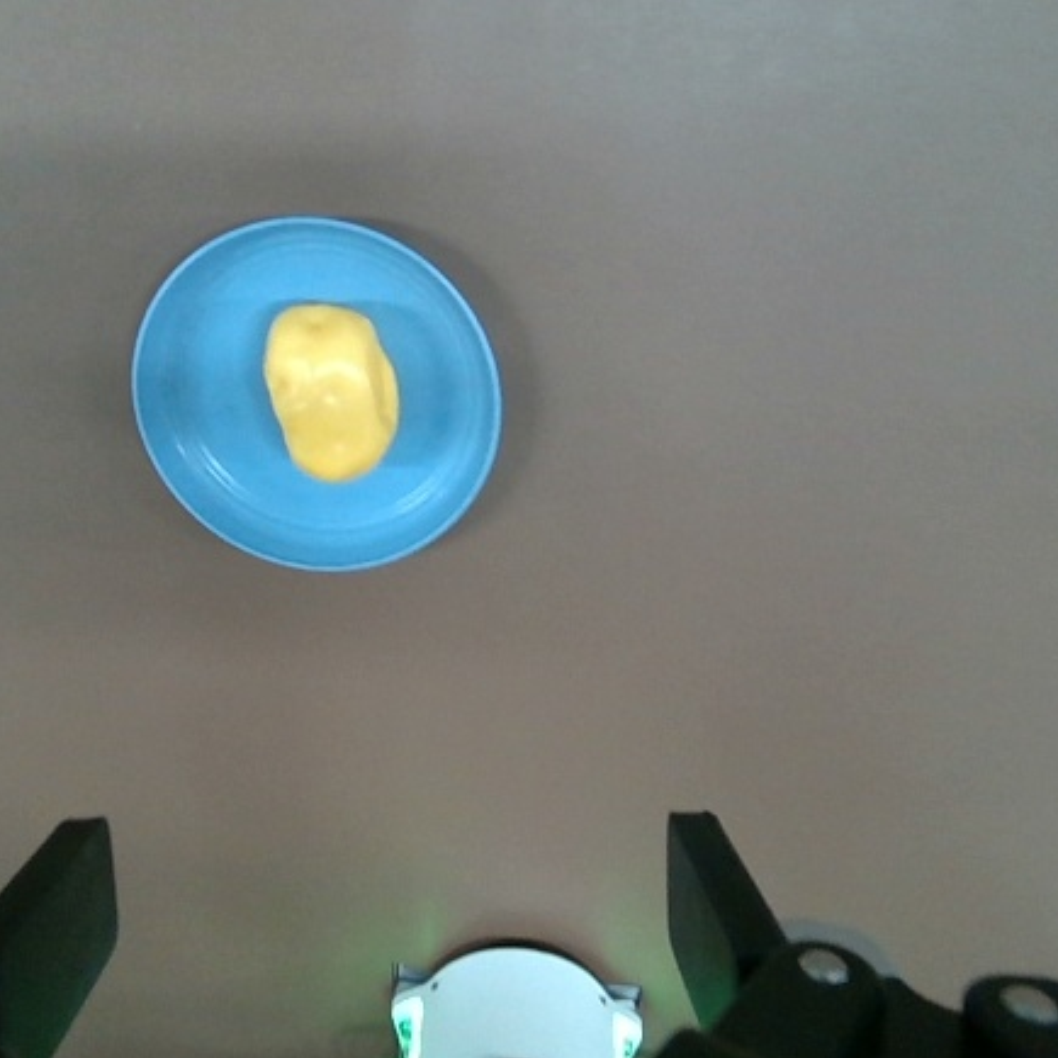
Query: Tell me the distance from the viewpoint to the blue plate.
Result: 52.5 cm
Query: Can you estimate how wide the yellow potato actually is?
Result: 6.4 cm
Query: At what distance from the camera does the yellow potato appear?
Result: 46.5 cm
Query: What is the real-world size of the yellow potato at its longest?
Result: 9.0 cm
Query: How far off is the blue plate at x=436, y=470 from the yellow potato at x=334, y=387?
Result: 8.7 cm
